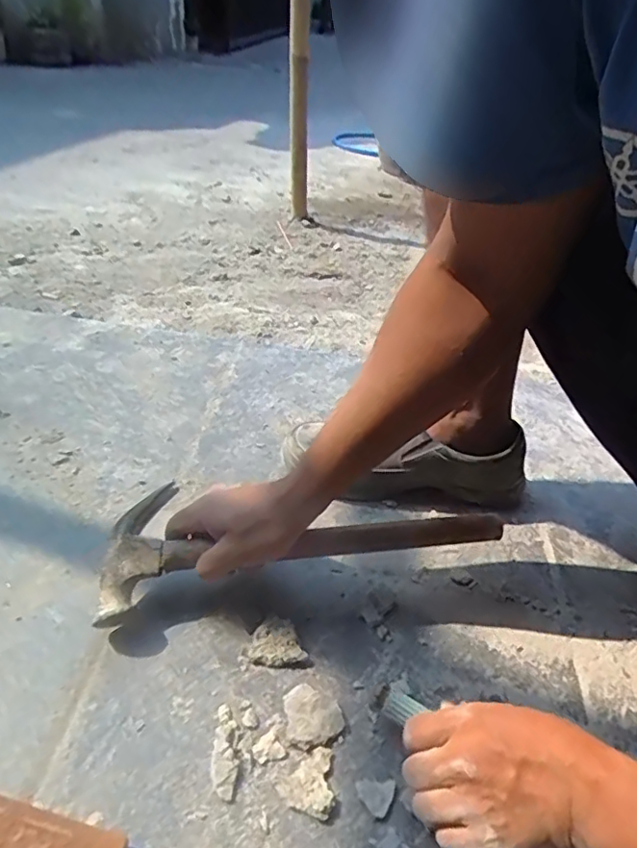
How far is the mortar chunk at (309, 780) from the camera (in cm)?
39.6
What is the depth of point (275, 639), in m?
0.462
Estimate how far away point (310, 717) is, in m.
0.425
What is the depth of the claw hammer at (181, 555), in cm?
50.3
